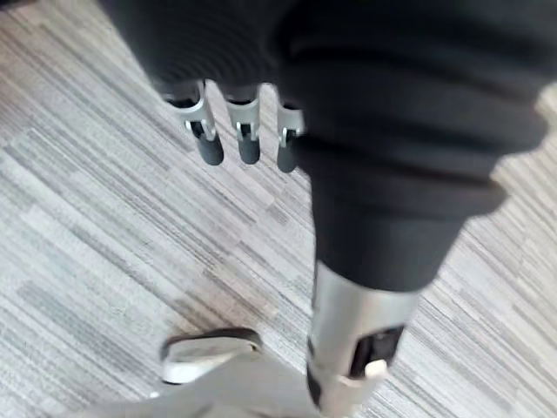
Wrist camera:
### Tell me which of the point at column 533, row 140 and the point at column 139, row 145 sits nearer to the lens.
The point at column 533, row 140.

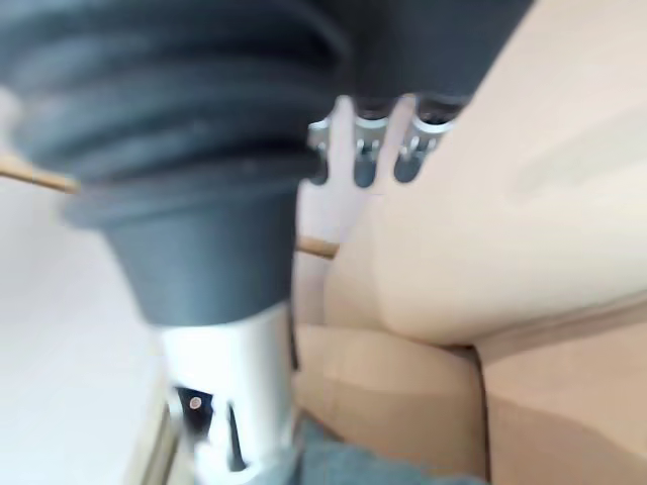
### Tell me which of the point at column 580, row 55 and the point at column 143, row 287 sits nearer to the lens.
The point at column 143, row 287.

